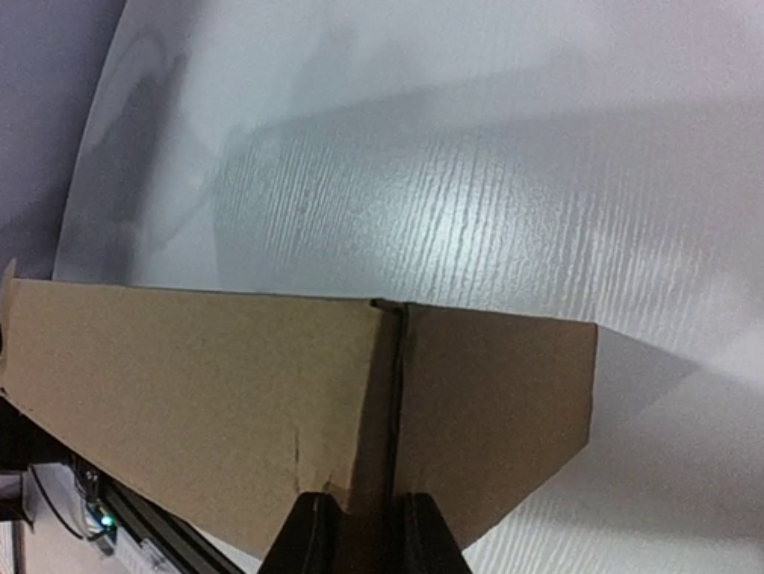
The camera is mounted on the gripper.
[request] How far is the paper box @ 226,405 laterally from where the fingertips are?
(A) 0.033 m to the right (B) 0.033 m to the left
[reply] B
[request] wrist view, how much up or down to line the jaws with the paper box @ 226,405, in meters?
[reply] 0.007 m up
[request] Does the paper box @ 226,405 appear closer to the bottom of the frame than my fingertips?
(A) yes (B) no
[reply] B
